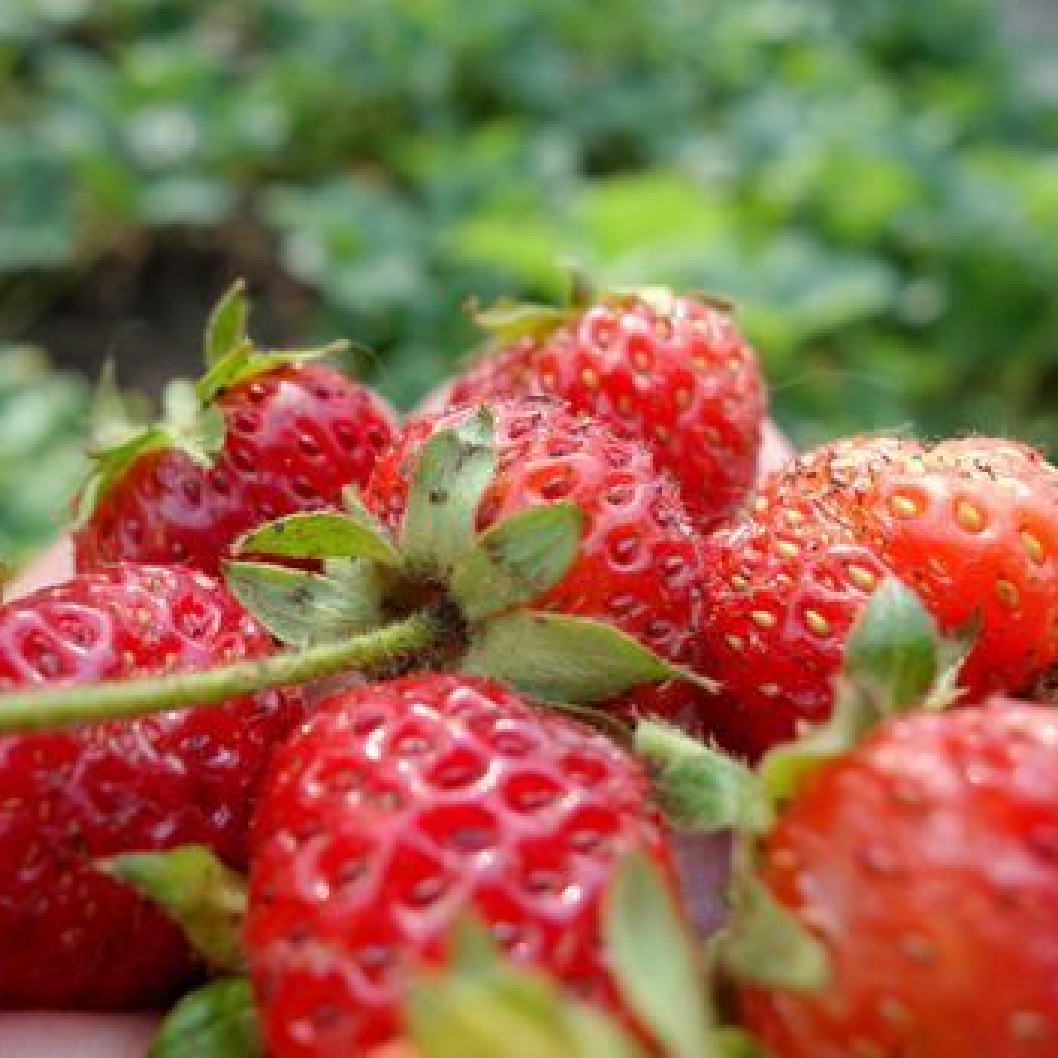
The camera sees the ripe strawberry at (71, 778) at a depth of 0.144 m.
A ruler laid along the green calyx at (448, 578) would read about 0.025 m.
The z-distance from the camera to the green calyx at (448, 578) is 0.148 m.
